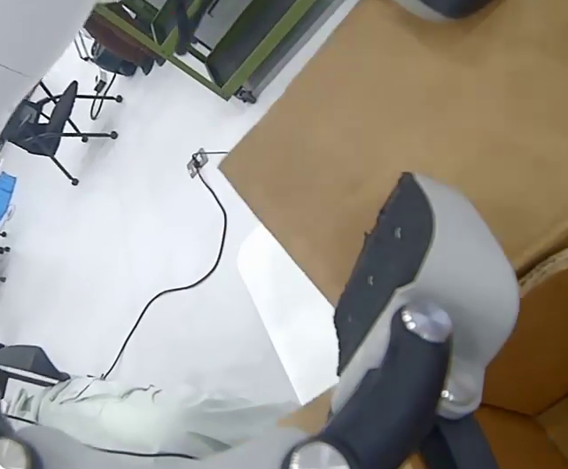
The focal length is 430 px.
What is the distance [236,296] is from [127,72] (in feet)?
7.40

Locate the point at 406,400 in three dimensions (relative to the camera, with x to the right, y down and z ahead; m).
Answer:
(0.018, 0.025, 0.073)

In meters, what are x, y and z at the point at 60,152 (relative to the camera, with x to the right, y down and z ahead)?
(-1.899, -0.668, 3.245)

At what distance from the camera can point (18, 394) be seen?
81.5cm

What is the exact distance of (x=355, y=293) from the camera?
102mm

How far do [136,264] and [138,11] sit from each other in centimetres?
113.4

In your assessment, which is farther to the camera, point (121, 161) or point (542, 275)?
point (121, 161)

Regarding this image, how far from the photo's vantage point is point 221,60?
1736 millimetres

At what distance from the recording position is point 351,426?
0.231 feet

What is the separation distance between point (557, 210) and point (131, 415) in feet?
2.40

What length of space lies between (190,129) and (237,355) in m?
1.19

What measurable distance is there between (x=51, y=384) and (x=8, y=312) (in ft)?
7.95

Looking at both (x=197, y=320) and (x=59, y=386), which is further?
(x=197, y=320)

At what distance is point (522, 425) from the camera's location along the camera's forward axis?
26.9 cm

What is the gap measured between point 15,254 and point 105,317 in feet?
6.05

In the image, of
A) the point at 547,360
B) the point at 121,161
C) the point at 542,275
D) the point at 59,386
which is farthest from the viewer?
the point at 121,161

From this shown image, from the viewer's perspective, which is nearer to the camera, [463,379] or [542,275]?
[463,379]

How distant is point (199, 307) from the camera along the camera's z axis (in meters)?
1.51

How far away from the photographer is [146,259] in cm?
185.7

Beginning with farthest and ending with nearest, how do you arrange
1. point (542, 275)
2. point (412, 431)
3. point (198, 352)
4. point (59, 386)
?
point (198, 352) > point (59, 386) > point (542, 275) > point (412, 431)

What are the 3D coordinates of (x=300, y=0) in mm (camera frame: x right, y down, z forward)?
(66, -858, 1522)

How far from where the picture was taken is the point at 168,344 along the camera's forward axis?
1536 millimetres

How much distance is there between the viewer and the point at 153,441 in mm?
701
